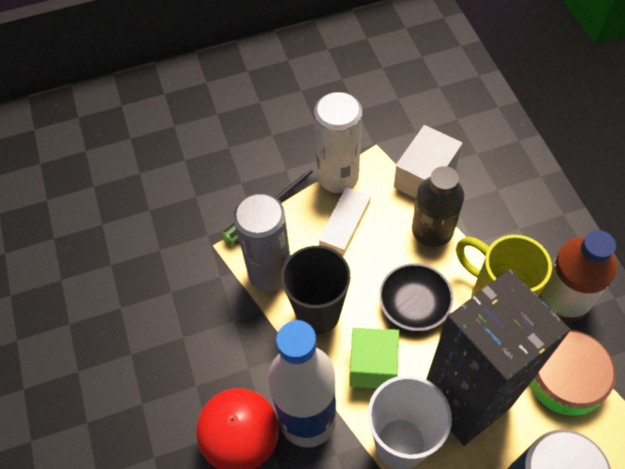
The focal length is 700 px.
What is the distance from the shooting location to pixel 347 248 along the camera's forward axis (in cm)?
83.2

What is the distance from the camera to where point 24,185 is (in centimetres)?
90.0

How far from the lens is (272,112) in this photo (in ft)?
3.10

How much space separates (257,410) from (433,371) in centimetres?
17.4

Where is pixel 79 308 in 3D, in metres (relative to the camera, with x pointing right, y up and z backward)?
(-0.270, -0.086, -0.811)

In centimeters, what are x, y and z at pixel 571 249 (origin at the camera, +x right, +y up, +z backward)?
(26.4, -1.5, -71.1)

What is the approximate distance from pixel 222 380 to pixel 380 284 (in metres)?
0.21

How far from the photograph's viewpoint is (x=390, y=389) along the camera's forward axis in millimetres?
659

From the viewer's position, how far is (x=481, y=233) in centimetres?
84.2

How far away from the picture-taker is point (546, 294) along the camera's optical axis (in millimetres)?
766

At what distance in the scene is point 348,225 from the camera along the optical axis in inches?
32.83

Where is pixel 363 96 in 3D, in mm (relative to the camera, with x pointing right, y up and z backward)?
(69, 188, -955)

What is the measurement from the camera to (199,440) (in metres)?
0.68

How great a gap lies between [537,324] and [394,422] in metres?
0.23

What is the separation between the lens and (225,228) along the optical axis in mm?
858

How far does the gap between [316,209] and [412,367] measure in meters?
0.23

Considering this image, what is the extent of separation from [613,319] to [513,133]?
0.28m

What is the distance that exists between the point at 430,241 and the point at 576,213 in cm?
18.8
